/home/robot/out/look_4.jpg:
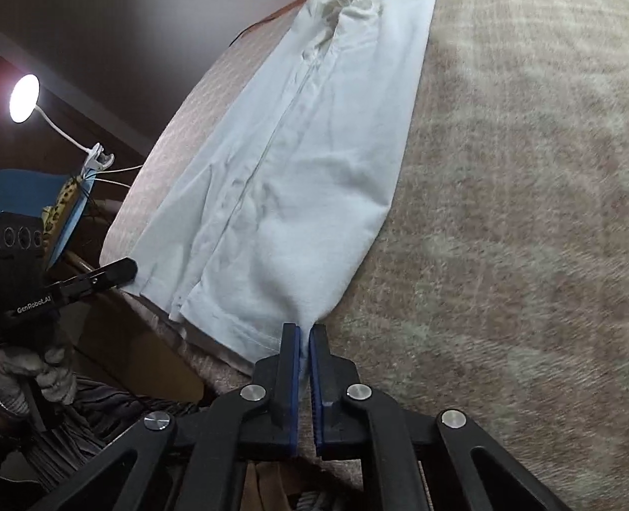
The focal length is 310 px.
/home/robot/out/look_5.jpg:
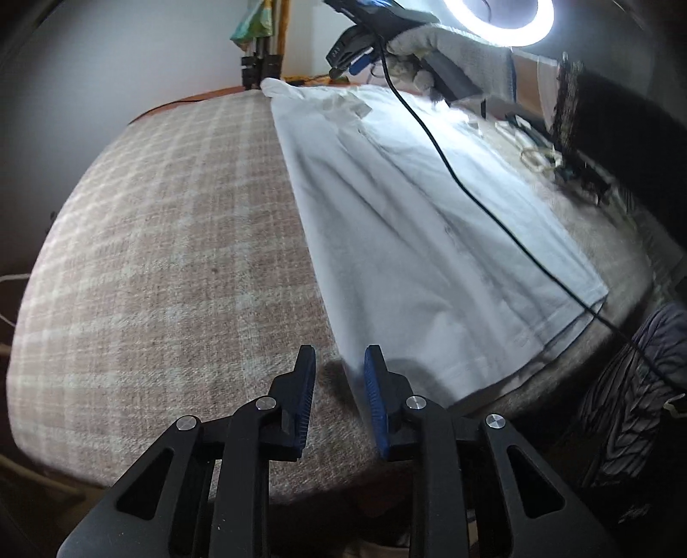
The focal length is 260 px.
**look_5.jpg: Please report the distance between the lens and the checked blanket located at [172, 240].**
16.6 cm

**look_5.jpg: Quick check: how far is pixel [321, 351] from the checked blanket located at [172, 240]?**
13.6 cm

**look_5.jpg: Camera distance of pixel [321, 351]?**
13.6 cm

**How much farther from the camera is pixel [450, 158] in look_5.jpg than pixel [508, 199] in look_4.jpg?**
15.8 cm

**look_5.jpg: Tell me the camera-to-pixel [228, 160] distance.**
22.7 cm

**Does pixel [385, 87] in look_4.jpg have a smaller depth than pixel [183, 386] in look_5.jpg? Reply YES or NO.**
NO

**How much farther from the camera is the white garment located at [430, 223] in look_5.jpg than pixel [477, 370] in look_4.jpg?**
9.2 cm

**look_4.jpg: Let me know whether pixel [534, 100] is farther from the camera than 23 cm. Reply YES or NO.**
NO

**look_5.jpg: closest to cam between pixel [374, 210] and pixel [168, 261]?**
pixel [168, 261]

